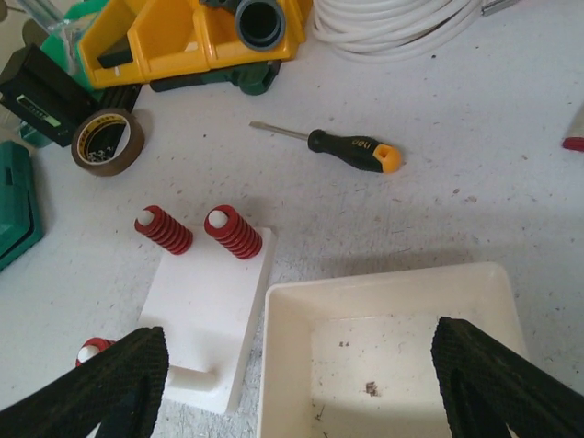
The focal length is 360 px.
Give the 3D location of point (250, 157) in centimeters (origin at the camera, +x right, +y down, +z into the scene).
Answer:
(-4.7, -7.0, 40.9)

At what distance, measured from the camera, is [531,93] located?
0.318 meters

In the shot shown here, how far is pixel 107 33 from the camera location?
22.71 inches

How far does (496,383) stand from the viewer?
6.6cm

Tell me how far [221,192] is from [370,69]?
0.220 meters

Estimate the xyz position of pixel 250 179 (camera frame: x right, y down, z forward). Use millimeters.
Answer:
(-45, -43, 392)

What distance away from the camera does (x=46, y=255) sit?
463mm

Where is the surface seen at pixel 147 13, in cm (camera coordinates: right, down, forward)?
(-21.1, -30.0, 51.3)

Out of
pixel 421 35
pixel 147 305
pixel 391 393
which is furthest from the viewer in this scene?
pixel 421 35

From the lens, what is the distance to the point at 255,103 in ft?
1.483

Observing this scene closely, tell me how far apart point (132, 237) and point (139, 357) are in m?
0.369

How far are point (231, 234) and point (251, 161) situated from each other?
0.138 metres

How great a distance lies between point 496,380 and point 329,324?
8.87 inches

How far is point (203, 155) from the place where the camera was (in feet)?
1.447

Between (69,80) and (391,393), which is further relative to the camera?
(69,80)

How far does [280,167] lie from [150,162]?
199 mm

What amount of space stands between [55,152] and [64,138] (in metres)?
0.039

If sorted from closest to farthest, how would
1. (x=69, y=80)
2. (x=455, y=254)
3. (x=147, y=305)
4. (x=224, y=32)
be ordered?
(x=455, y=254)
(x=147, y=305)
(x=224, y=32)
(x=69, y=80)

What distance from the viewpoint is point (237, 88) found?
0.480 meters

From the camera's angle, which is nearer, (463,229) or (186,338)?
(463,229)

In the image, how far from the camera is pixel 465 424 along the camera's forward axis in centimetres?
7.9

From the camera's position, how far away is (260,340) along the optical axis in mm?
300

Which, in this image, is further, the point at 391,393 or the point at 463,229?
the point at 463,229
